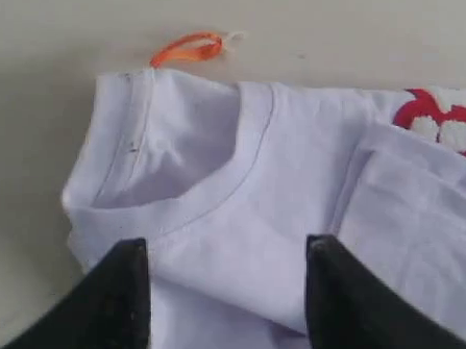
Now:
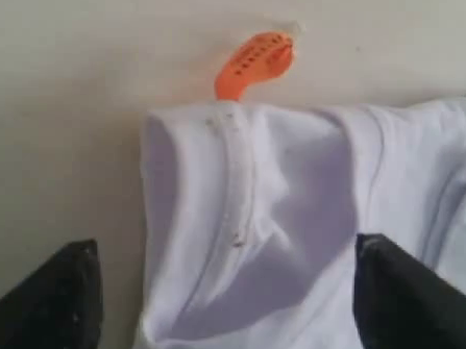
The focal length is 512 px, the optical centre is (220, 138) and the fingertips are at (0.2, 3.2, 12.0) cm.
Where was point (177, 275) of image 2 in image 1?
[89, 166]
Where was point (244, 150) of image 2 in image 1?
[144, 91]
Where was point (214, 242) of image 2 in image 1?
[117, 147]
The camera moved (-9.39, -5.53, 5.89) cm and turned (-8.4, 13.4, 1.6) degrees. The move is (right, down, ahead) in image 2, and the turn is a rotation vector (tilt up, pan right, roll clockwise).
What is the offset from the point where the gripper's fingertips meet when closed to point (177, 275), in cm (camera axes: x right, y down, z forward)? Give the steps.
In image 1: (89, 166)
Lens distortion: small
Corrected for the turn = (89, 166) rotated by (8.4, -13.4, -1.6) degrees = (-50, 95)
Disparity in x = -50 - 177 = -227 px
Pixels from centre = -50 - 220 = -270 px
Depth = (focal length * move right - pixels from centre * move ahead) / disparity = (512 * (-9.39) - (-270) * 5.89) / (-227) = (-4807.68 - (-1590.3)) / (-227) = -3217.38 / (-227) = 14.2 cm
Right of the camera = (x - centre x) * depth / focal length = (177 - 220) * 14.2 / 512 = -1.2 cm
Down from the camera = (y - centre y) * depth / focal length = (275 - 138) * 14.2 / 512 = 3.8 cm
Offset = (right, down, depth) - fingertips = (-1.2, 3.8, 14.2) - (0.2, 3.2, 12.0) = (-1.4, 0.6, 2.2) cm
Between the fingers? no
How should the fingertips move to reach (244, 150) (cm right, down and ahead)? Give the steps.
In image 1: (144, 91)
Lens distortion: small
Corrected for the turn = (144, 91) rotated by (8.4, -13.4, -1.6) degrees = (8, 12)
Disparity in x = 8 - 244 = -236 px
Pixels from centre = 8 - 220 = -212 px
Depth = (focal length * move right - pixels from centre * move ahead) / disparity = (512 * (-9.39) - (-212) * 5.89) / (-236) = (-4807.68 - (-1248.68)) / (-236) = -3559 / (-236) = 15.1 cm
Right of the camera = (x - centre x) * depth / focal length = (244 - 220) * 15.1 / 512 = 0.7 cm
Down from the camera = (y - centre y) * depth / focal length = (150 - 138) * 15.1 / 512 = 0.4 cm
Offset = (right, down, depth) - fingertips = (0.7, 0.4, 15.1) - (0.2, 3.2, 12.0) = (0.5, -2.8, 3.1) cm
Between the fingers? no
